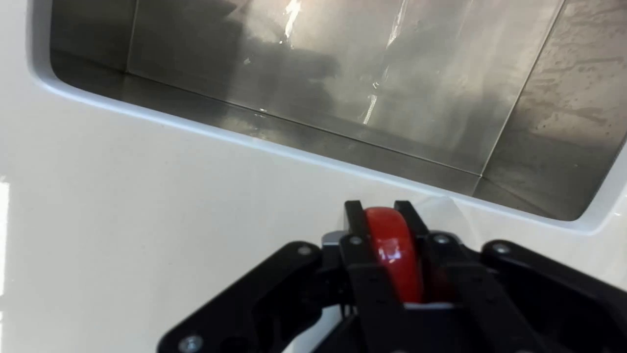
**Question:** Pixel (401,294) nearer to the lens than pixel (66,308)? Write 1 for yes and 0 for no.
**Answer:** 1

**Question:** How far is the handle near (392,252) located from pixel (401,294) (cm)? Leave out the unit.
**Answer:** 1.5

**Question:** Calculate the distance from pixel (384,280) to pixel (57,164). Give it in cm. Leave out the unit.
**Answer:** 21.1

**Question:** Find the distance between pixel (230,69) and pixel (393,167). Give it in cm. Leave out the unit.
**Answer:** 19.5

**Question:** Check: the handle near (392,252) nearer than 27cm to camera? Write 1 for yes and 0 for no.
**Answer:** 1

